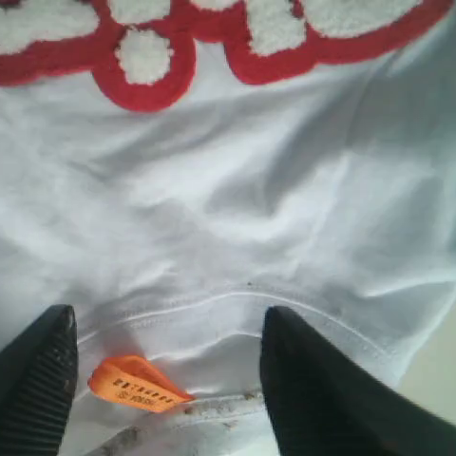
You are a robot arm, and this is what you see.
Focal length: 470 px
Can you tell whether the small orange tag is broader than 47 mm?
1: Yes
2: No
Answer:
2
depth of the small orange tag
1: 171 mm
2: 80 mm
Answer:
1
